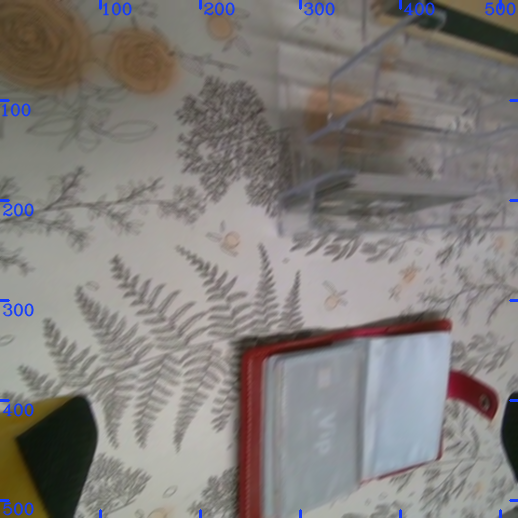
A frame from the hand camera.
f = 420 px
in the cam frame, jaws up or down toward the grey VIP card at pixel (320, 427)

down

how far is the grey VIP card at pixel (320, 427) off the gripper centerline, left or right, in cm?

right: 1.5

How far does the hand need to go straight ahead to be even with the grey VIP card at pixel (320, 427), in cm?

10.5

